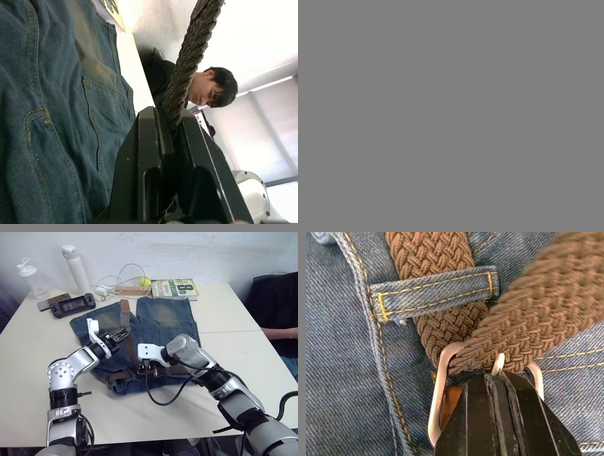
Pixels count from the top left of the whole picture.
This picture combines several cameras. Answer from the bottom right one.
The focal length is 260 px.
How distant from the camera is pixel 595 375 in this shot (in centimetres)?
10.1

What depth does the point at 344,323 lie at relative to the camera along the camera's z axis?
105 mm

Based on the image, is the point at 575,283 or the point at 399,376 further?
the point at 399,376

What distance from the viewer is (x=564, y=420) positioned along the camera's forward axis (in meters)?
0.095

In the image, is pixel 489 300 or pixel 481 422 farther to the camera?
pixel 489 300

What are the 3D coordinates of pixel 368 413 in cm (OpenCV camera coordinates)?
(-3.2, 2.6, 9.8)

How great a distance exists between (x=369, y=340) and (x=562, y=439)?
0.256ft

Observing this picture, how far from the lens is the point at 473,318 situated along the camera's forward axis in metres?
0.105

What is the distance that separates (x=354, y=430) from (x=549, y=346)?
2.98 inches

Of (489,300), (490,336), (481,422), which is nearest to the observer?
(481,422)

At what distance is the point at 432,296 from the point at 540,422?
0.062m

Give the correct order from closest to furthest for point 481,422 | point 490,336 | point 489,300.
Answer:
point 481,422 → point 490,336 → point 489,300

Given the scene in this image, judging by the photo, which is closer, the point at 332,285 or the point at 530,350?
the point at 530,350

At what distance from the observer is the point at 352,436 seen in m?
0.096

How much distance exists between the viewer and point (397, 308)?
0.332ft

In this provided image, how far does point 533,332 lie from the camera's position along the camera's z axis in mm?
81

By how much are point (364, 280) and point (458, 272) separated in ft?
0.118

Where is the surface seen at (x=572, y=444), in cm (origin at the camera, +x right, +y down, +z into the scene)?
(2.7, 2.4, 5.7)

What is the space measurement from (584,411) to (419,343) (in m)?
0.070

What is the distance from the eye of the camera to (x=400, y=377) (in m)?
0.101

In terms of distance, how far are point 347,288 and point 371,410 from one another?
1.92 inches

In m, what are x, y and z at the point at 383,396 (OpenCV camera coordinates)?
(-0.027, 0.020, 0.100)

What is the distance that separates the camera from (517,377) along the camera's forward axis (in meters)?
0.079
